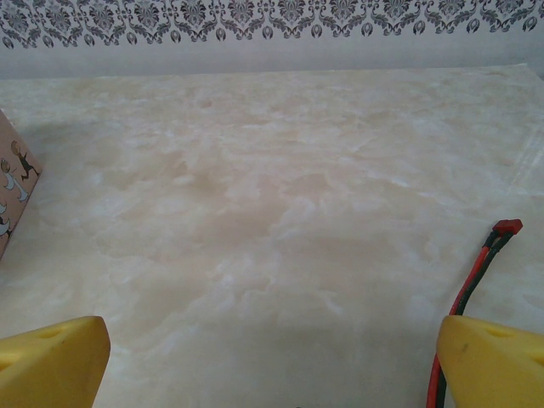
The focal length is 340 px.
> Would moving the gripper 0.2 meters in its pointing direction leave it still before the red plug? Return a boolean.
false
> To get my fingers lined up with the red plug, which way and how far do I move sideways?
0.150 meters to the right, approximately.
